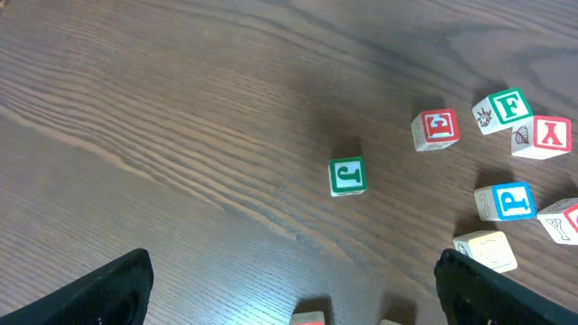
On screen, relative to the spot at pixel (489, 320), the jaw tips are higher.
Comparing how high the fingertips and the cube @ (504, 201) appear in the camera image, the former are lower.
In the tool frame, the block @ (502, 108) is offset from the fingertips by 18.9 centimeters to the right, 0.1 centimeters up and 18.4 centimeters forward.
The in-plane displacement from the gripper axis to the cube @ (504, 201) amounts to 17.9 centimeters to the right and 6.4 centimeters down.
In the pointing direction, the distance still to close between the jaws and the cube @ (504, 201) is 13.4 centimeters.
